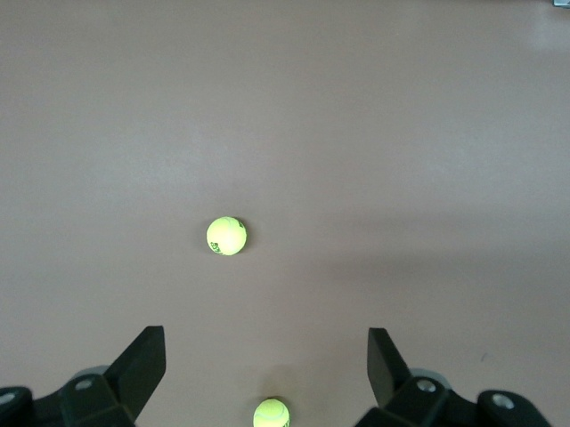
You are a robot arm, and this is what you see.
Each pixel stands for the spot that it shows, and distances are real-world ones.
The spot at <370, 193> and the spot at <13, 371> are 76.3cm apart.
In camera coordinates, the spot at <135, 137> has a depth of 62.4cm.
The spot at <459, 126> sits 62.4cm from the camera.
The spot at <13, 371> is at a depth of 66.4cm.
